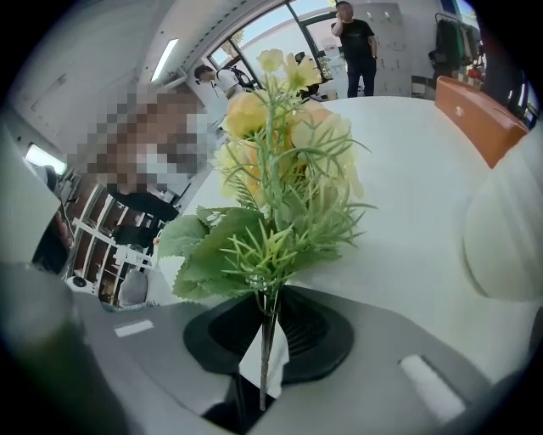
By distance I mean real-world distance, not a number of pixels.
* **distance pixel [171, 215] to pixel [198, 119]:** 1.38 m.
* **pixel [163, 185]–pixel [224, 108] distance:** 2.38 m.
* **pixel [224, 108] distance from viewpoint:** 1.31 m.
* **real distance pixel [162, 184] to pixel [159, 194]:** 0.29 m.
